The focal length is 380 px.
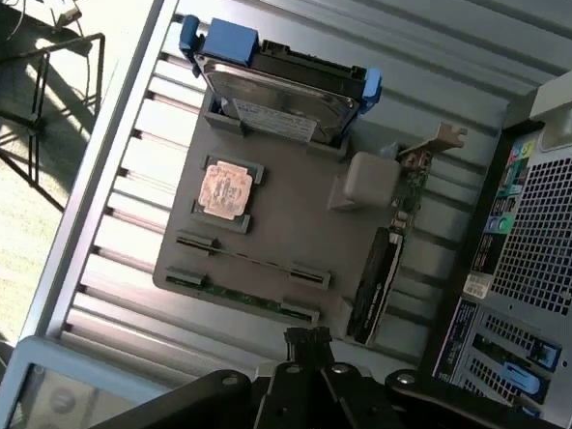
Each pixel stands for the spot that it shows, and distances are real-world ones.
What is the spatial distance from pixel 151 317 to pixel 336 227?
0.199 metres

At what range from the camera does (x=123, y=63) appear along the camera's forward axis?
36.9 centimetres

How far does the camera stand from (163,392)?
1.080 feet

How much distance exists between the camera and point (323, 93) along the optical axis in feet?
0.714

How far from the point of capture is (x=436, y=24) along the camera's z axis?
372mm

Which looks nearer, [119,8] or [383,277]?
[383,277]

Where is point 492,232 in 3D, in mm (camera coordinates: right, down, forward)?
(185, 16, 338)

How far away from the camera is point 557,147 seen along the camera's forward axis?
28.9 cm

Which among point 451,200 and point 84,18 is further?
point 84,18

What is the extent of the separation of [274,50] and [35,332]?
34.6cm

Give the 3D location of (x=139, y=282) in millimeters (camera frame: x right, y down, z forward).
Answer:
(-141, 66, 367)

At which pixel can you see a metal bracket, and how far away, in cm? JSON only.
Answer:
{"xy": [429, 145], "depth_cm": 26.6}

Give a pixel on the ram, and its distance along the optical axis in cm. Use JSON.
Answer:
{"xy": [252, 260], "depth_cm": 33.4}

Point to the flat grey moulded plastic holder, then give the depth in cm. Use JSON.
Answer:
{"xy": [291, 221], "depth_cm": 36.0}

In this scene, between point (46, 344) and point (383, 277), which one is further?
point (46, 344)

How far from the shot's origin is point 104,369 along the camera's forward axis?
1.090 ft

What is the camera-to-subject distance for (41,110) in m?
1.164

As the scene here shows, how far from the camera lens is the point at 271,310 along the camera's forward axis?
1.146 feet

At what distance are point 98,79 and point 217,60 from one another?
1.163 meters

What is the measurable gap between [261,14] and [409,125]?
0.180m
